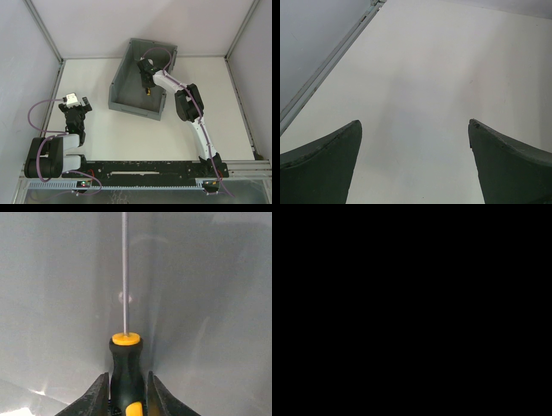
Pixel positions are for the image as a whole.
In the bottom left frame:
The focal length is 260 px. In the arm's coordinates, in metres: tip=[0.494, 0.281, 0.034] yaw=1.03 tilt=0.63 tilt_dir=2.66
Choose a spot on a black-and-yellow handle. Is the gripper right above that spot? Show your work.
Black-and-yellow handle: at (127, 399)
Where the gripper would land: (128, 380)
Gap right in the image: about 0.001 m
Gap up in the image: about -0.004 m
Image right, in the arm's axes = (cos(yaw), sin(yaw)) = (cos(1.03), sin(1.03)) = (0.515, 0.857)
Image up, in the arm's axes = (-sin(yaw), cos(yaw)) = (-0.857, 0.515)
Move = gap right * image right + gap up * image up = 0.001 * (0.515, 0.857) + (-0.004) * (-0.857, 0.515) = (0.004, -0.001) m
Target = tip + move = (0.494, 0.281) + (0.004, -0.001) = (0.498, 0.280) m
Distance to move = sqrt(0.004^2 + (-0.001)^2) = 0.004 m
Lined up (within 0.02 m)? 0.004 < 0.02, so yes
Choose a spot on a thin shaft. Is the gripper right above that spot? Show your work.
Thin shaft: at (124, 268)
Where the gripper would land: (128, 380)
Gap right in the image: about -0.002 m
Gap up in the image: about 0.062 m
Image right, in the arm's axes = (cos(yaw), sin(yaw)) = (cos(1.03), sin(1.03)) = (0.515, 0.857)
Image up, in the arm's axes = (-sin(yaw), cos(yaw)) = (-0.857, 0.515)
Move = gap right * image right + gap up * image up = -0.002 * (0.515, 0.857) + 0.062 * (-0.857, 0.515) = (-0.054, 0.030) m
Target = tip + move = (0.494, 0.281) + (-0.054, 0.030) = (0.440, 0.311) m
Distance to move = sqrt((-0.054)^2 + 0.030^2) = 0.062 m
Lined up (within 0.02 m)? 0.062 >= 0.02, so no
